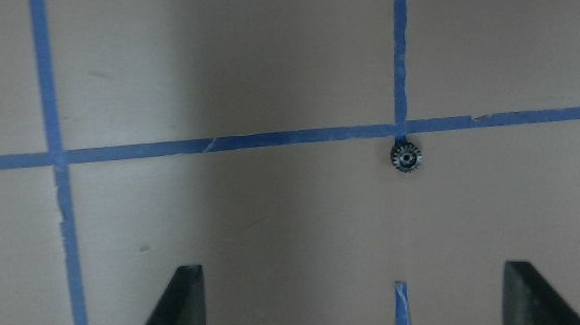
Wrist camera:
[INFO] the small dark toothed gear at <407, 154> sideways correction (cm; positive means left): -6
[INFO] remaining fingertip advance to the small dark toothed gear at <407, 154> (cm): 21
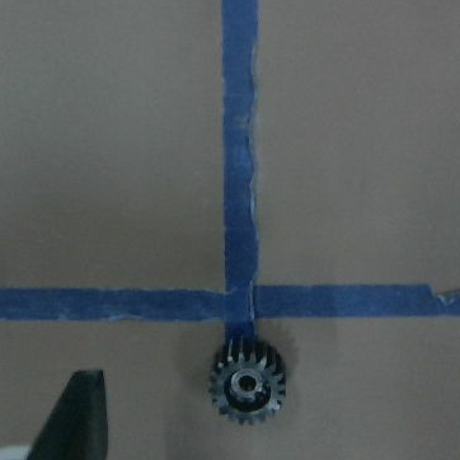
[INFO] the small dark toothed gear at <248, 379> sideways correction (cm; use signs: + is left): +1
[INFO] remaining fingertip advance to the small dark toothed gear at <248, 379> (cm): 1
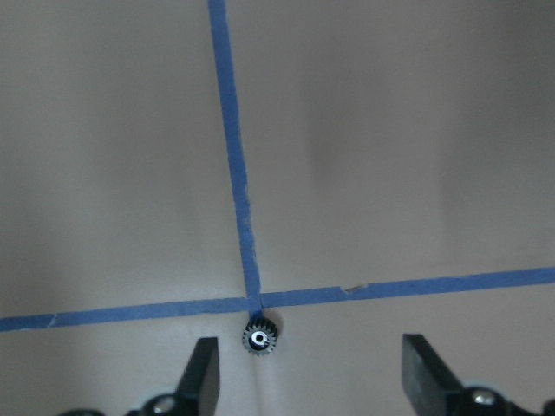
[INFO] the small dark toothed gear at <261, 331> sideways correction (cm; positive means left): +2
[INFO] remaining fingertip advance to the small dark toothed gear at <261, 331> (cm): 9
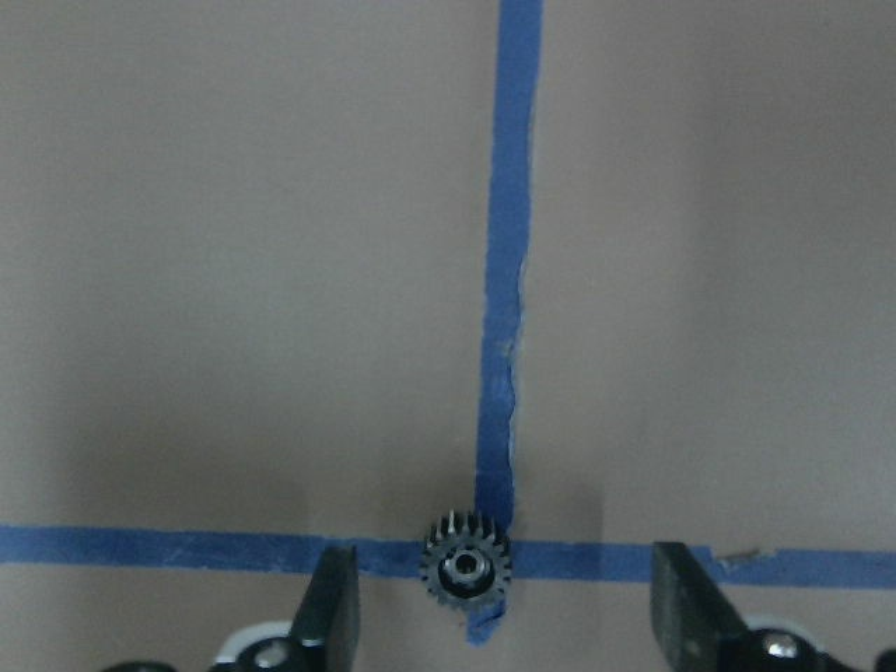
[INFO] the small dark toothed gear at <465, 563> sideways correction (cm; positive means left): +1
